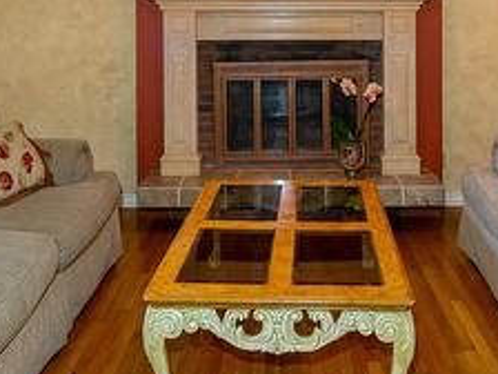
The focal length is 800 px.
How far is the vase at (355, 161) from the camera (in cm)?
491.4
